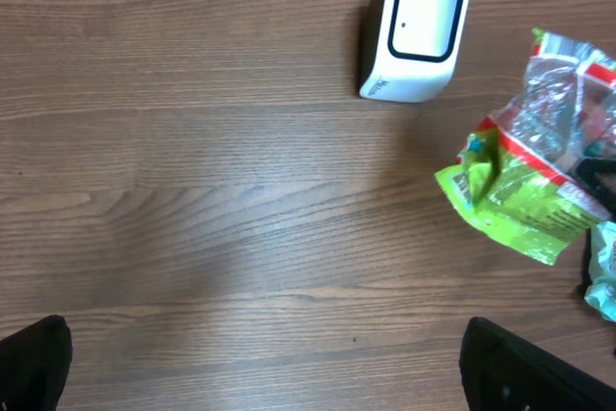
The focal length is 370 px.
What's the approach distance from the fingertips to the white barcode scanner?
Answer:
Approx. 346mm.
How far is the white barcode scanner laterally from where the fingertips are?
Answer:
154mm right.
